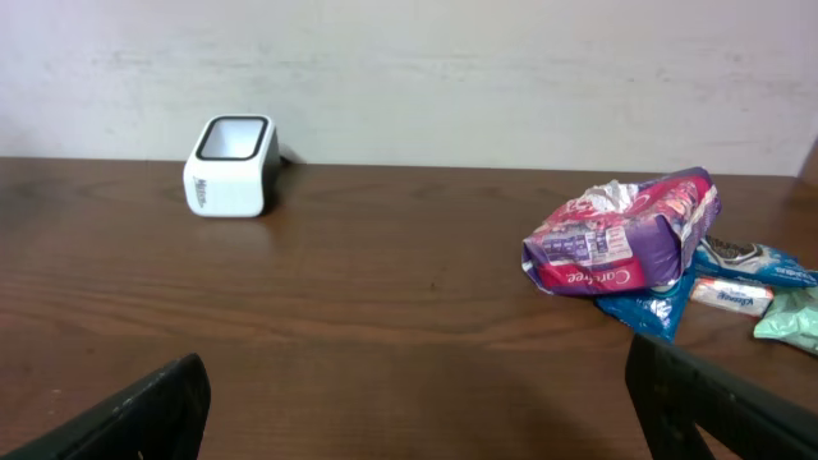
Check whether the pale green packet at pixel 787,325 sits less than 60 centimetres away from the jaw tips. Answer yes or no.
yes
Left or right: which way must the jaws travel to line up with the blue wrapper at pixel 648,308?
right
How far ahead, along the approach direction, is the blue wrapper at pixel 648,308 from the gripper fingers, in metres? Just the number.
0.200
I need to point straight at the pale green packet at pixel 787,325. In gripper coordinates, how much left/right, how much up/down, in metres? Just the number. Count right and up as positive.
0.289, -0.125
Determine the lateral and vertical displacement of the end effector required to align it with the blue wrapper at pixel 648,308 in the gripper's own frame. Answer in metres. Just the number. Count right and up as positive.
0.192, -0.122
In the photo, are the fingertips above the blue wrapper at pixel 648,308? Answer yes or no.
no
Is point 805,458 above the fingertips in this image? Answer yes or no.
no
